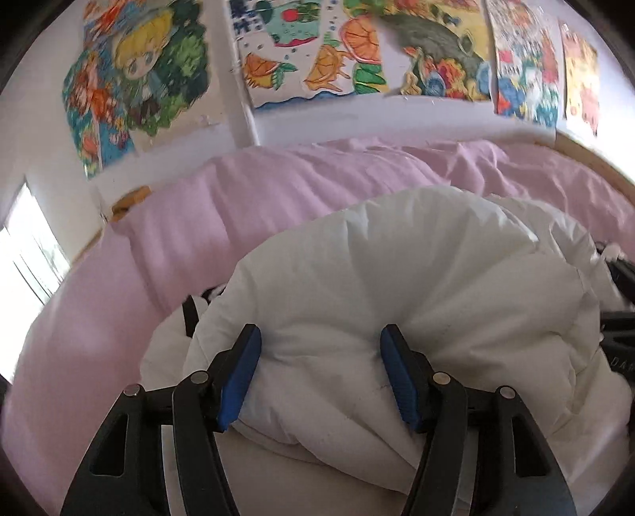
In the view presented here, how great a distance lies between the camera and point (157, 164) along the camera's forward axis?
0.423m

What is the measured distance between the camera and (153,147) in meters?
0.394

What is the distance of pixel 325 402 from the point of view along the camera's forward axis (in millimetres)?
83

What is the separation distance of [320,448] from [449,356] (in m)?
0.063

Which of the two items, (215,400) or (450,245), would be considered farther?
(450,245)

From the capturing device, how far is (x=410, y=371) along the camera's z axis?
7.3 cm

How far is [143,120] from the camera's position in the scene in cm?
34.5

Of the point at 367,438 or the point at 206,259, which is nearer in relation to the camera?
the point at 367,438

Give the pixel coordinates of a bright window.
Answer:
(28, 246)

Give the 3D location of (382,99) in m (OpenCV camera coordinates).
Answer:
(0.121, -0.322, 0.375)

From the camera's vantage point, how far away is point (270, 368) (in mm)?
98

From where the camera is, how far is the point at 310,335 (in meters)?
0.105

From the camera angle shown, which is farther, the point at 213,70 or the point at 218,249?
the point at 213,70

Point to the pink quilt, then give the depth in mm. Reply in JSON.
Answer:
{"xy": [278, 191], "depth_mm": 254}

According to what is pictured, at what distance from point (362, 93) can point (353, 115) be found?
0.165 ft

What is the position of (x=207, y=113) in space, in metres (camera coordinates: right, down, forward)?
(-0.220, -0.302, 0.370)

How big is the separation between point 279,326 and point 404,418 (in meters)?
0.067

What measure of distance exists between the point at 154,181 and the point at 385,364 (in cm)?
59.8

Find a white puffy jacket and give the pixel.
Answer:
(417, 278)

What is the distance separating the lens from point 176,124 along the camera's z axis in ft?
1.223
